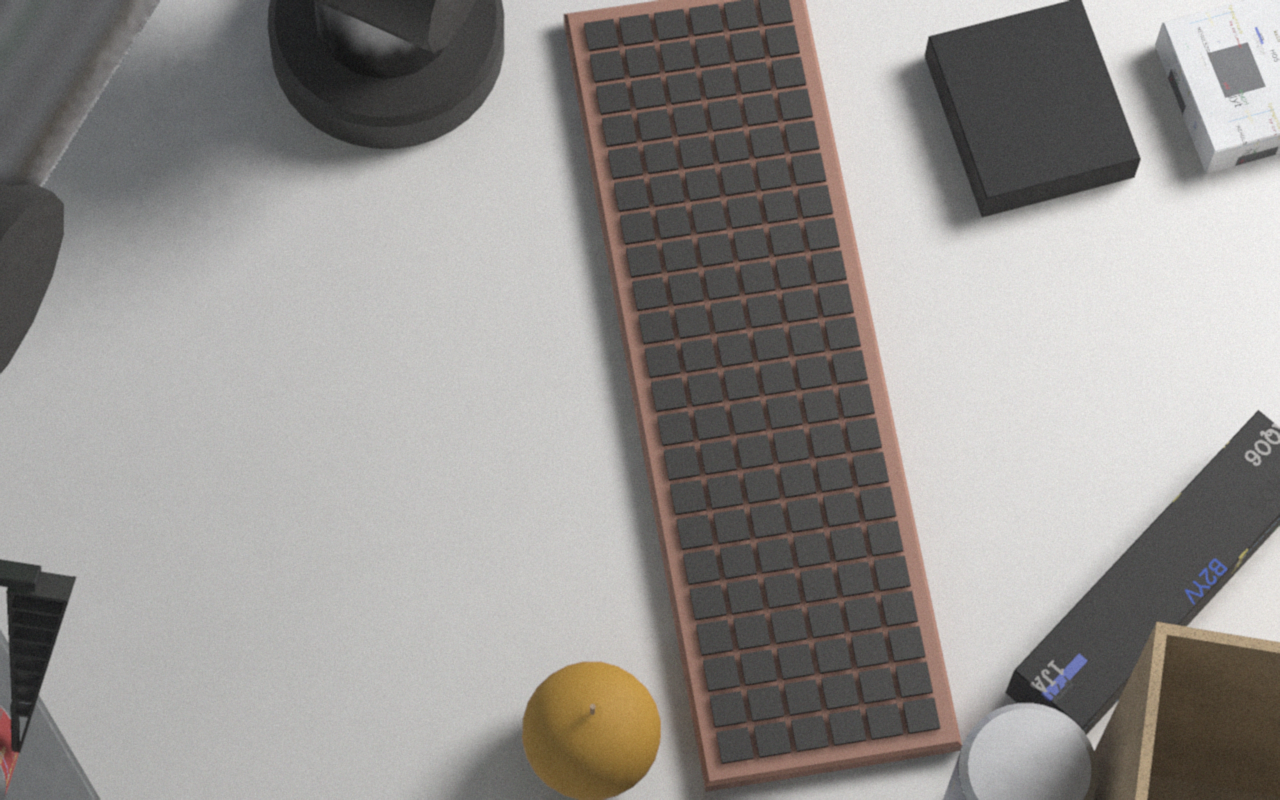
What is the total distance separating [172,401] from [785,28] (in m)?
0.383

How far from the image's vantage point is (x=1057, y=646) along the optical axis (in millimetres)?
1938

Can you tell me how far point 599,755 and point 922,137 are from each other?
404mm

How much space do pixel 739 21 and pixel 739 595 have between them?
0.323 meters

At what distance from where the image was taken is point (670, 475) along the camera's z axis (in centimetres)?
198.9

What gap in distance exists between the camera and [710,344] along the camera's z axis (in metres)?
2.016

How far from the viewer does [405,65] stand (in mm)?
2037

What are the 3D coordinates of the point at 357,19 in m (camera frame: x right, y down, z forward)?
(-0.143, -0.192, 1.967)

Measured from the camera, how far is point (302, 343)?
2028mm

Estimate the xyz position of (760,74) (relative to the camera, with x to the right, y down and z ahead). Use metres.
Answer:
(0.064, -0.173, 2.073)

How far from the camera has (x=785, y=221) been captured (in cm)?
204.6

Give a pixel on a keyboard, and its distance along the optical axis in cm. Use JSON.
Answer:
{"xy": [758, 391], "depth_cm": 200.7}

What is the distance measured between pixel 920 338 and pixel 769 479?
11.9 centimetres

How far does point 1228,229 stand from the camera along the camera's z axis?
206.6cm

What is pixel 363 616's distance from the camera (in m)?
1.975
